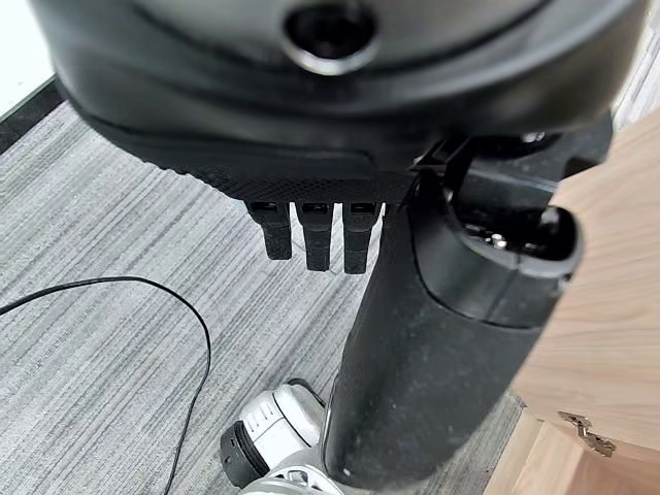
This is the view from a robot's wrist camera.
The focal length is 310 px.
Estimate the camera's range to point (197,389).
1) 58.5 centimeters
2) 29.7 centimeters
1
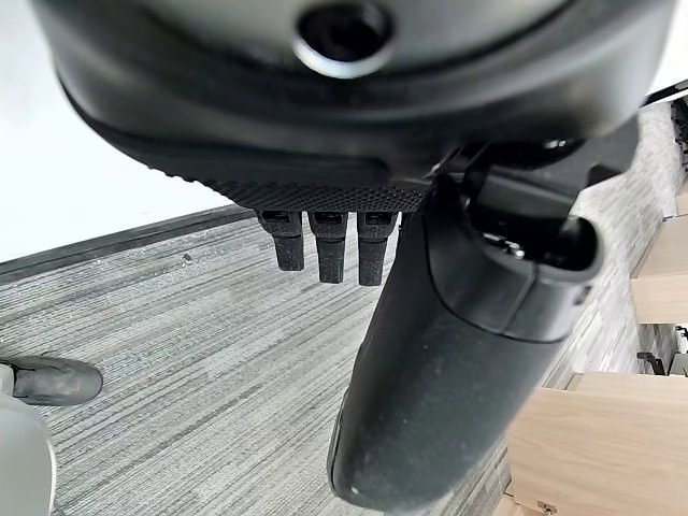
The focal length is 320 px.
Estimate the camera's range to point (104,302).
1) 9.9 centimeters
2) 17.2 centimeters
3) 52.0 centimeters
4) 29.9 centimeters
3
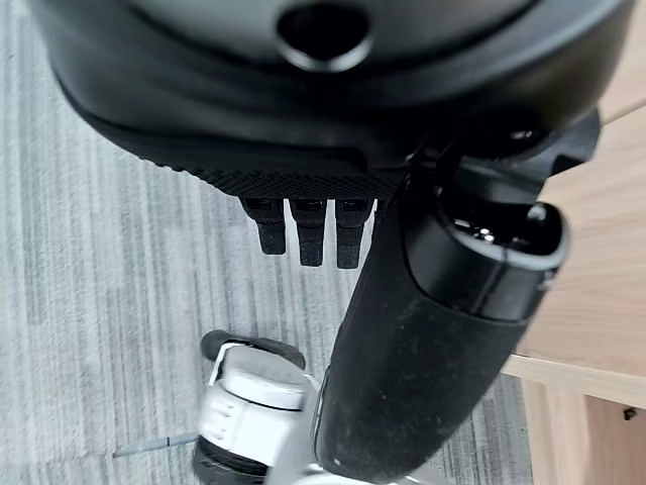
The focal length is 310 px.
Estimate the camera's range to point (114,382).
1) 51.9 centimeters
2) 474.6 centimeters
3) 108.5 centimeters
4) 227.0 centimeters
1
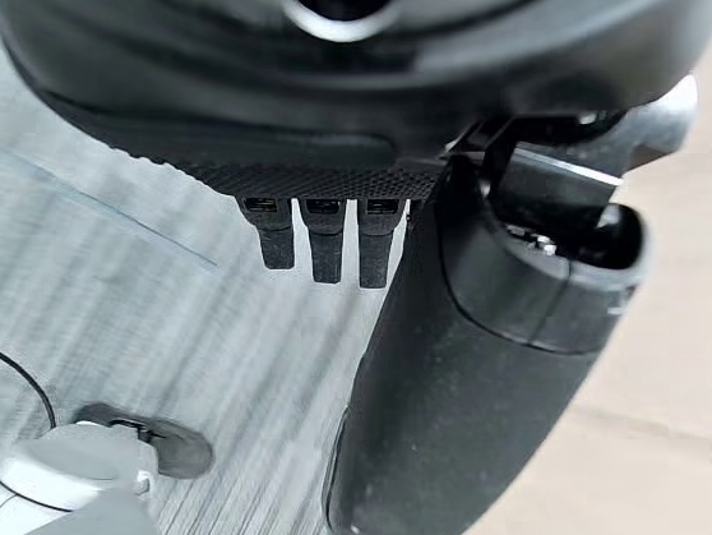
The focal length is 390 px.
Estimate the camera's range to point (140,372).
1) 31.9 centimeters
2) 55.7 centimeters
2
